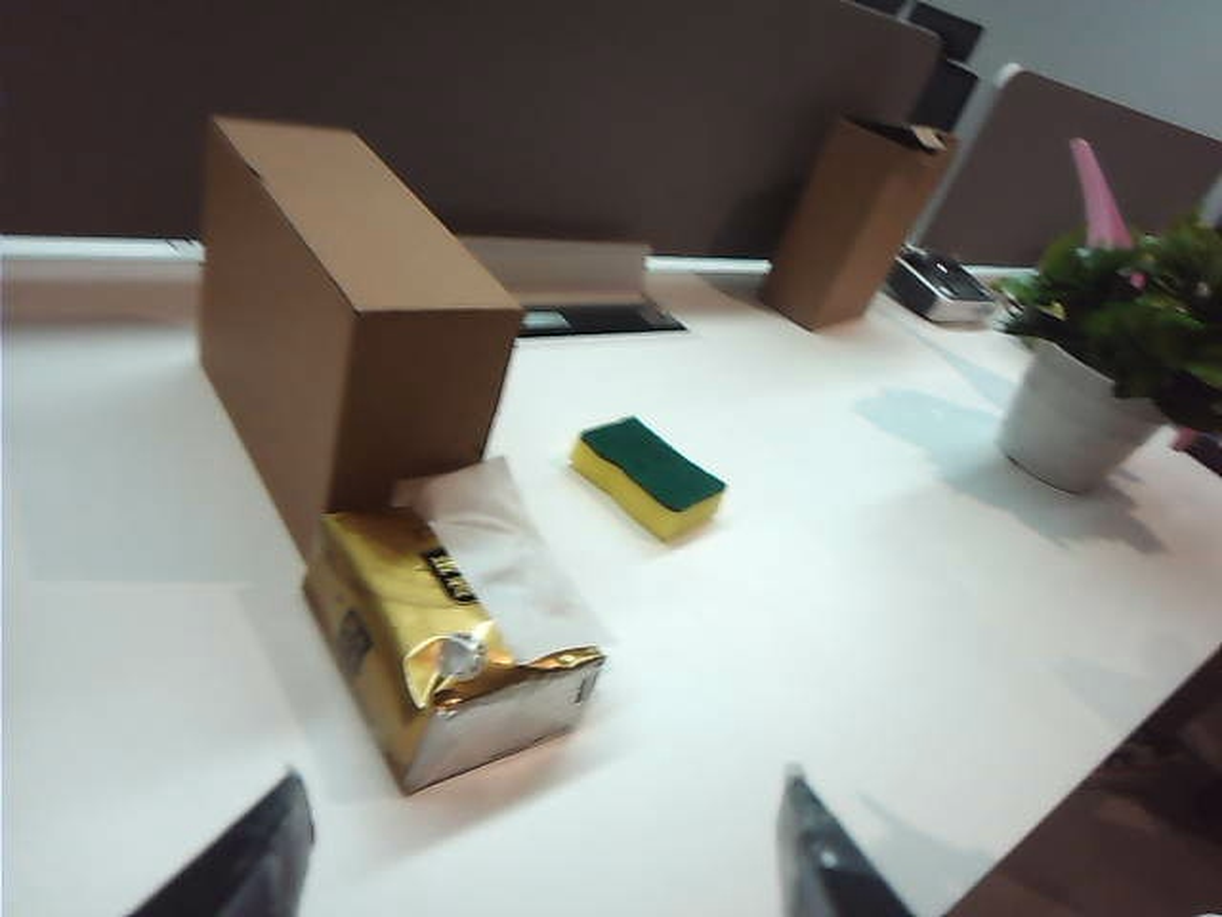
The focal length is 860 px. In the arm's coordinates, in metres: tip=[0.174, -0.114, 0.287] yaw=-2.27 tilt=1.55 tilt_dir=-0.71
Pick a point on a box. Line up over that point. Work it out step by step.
Box: at (358, 333)
Going straight down, the gripper lands: below the image
Offset right in the image ≈ -0.095 m
Offset up in the image ≈ 0.308 m
Image right, in the arm's axes = (cos(yaw), sin(yaw)) = (cos(-2.27), sin(-2.27)) = (-0.644, -0.765)
Image up, in the arm's axes = (-sin(yaw), cos(yaw)) = (0.765, -0.644)
Move = offset right · image right + offset up · image up = -0.095 · (-0.644, -0.765) + 0.308 · (0.765, -0.644) = (0.297, -0.126) m
New position = tip + move = (0.174, -0.114) + (0.297, -0.126) = (0.471, -0.240) m
Length of the move = √(0.297² + (-0.126)²) = 0.323 m
Lined up before the move (within 0.02 m)? 0.323 ≥ 0.02, so no
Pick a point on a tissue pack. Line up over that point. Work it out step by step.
Tissue pack: at (451, 705)
Going straight down, the gripper lands: below the image
Offset right in the image ≈ -0.014 m
Offset up in the image ≈ 0.211 m
Image right, in the arm's axes = (cos(yaw), sin(yaw)) = (cos(-2.27), sin(-2.27)) = (-0.644, -0.765)
Image up, in the arm's axes = (-sin(yaw), cos(yaw)) = (0.765, -0.644)
Move = offset right · image right + offset up · image up = -0.014 · (-0.644, -0.765) + 0.211 · (0.765, -0.644) = (0.170, -0.125) m
New position = tip + move = (0.174, -0.114) + (0.170, -0.125) = (0.344, -0.239) m
Length of the move = √(0.170² + (-0.125)²) = 0.211 m
Lined up before the move (within 0.02 m)? 0.211 ≥ 0.02, so no
